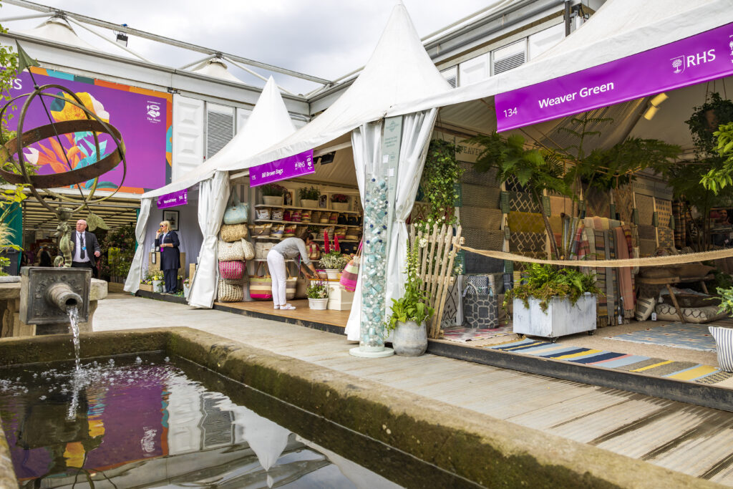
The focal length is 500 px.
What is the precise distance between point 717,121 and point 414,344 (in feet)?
13.7

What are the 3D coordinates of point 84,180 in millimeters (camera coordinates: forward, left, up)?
(3484, 1954, 441)

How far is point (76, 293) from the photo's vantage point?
3904mm

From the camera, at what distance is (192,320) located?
7.41m

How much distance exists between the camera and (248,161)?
25.6ft

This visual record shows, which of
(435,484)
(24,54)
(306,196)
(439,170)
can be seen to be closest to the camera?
(435,484)

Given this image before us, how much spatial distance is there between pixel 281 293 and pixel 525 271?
4286mm

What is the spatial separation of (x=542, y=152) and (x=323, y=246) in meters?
5.62

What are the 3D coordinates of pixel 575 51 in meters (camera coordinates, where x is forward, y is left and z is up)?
(3.75, -1.56, 1.43)

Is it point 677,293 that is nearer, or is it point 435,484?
point 435,484

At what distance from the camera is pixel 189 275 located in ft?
40.7

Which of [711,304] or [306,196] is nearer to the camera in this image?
[711,304]

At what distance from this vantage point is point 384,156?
5262 millimetres

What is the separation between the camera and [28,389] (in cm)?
356

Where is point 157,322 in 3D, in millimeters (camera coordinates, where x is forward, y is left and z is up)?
(7035, 2916, -1090)

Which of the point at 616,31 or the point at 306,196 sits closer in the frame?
the point at 616,31

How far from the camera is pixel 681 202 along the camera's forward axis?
952 centimetres

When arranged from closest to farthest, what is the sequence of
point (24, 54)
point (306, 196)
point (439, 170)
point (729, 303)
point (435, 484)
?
1. point (435, 484)
2. point (24, 54)
3. point (729, 303)
4. point (439, 170)
5. point (306, 196)

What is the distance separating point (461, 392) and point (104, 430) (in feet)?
7.34

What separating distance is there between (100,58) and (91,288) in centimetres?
1064

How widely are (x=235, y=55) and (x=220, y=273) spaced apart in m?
9.07

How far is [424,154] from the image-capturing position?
514cm

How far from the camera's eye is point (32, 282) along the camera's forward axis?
3711mm
